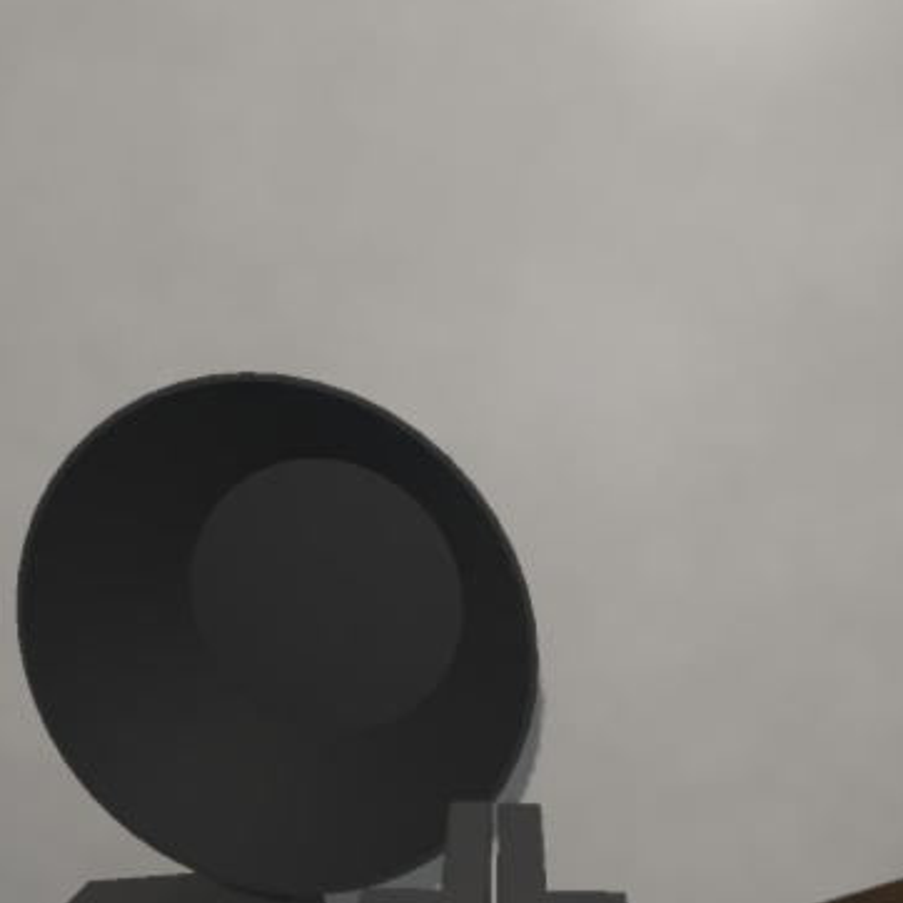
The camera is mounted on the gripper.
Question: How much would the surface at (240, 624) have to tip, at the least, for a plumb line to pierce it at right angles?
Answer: 0 deg

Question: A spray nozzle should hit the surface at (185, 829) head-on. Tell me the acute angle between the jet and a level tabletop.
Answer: 30 deg

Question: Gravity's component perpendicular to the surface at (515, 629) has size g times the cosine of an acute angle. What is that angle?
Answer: 59 deg

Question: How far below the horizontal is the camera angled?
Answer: 74 deg

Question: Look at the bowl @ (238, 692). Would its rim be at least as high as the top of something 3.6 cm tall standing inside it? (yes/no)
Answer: Yes

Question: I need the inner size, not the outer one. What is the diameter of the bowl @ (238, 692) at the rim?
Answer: 16.7 cm

